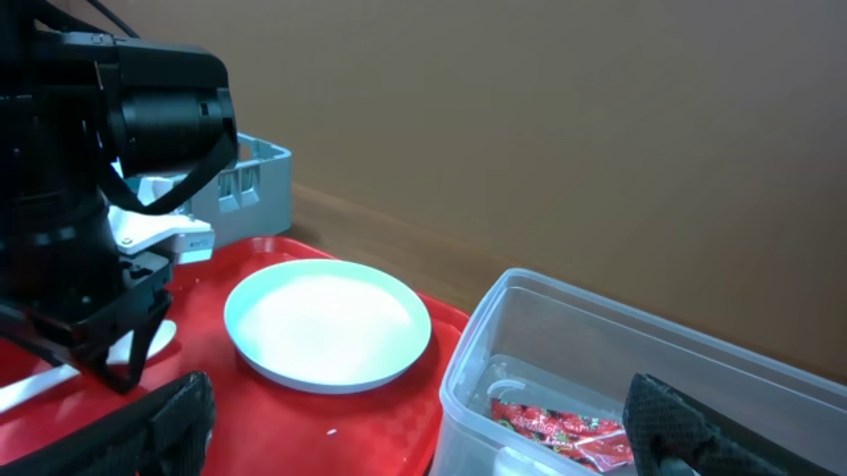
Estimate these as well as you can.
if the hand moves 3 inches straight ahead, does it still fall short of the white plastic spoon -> Yep.
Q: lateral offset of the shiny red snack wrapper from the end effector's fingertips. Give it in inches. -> Right 4.9 inches.
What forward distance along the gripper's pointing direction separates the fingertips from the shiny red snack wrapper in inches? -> 6.2 inches.
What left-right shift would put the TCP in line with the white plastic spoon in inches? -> Left 10.1 inches.
